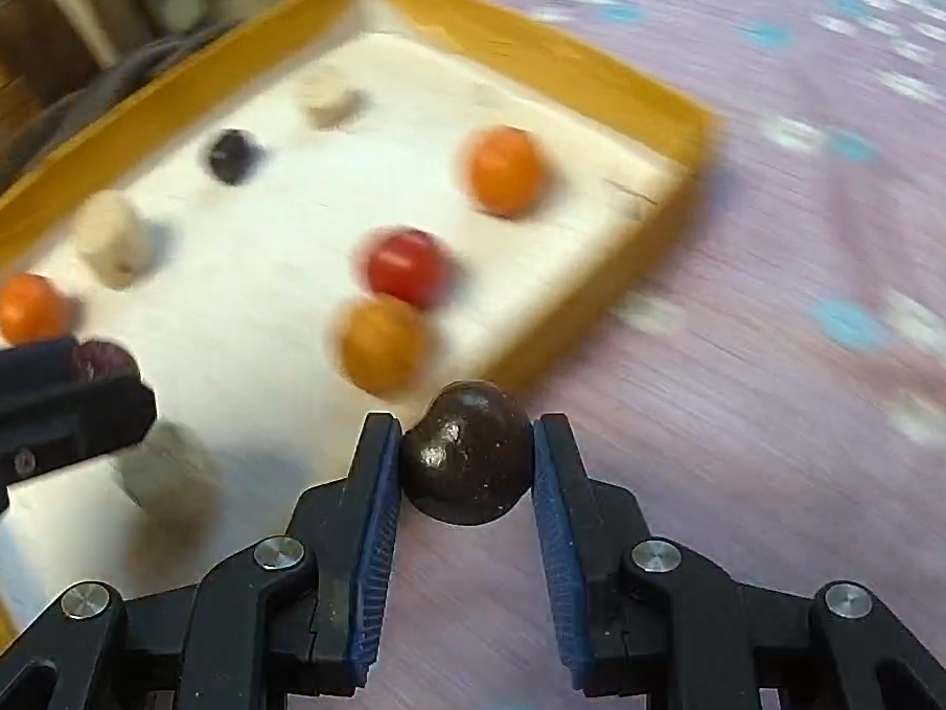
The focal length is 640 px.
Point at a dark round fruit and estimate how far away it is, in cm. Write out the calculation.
Pixel: (465, 453)
Endpoints: (421, 417), (519, 499)
Apparent size = √((519 - 421)² + (499 - 417)²) = 128 px
True size ≈ 2.4 cm
Distance from the camera = focal length · true size / apparent size = 640 · 2.4 / 128 = 12.0 cm
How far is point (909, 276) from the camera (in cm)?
19.5
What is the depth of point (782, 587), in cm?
14.8
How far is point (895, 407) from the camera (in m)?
0.169
